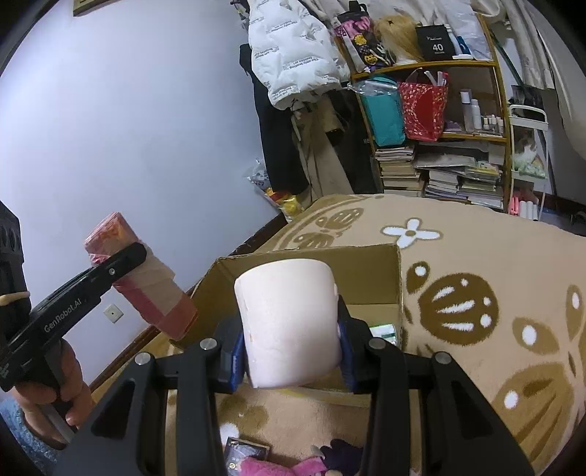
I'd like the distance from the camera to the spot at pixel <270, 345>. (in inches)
3.3 inches
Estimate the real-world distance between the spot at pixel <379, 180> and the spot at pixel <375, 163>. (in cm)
9.6 centimetres
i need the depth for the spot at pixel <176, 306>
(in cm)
19.6 centimetres
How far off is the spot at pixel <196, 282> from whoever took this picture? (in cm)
118.7 centimetres
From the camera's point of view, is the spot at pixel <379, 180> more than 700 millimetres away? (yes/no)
yes
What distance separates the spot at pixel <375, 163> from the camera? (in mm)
1052 millimetres
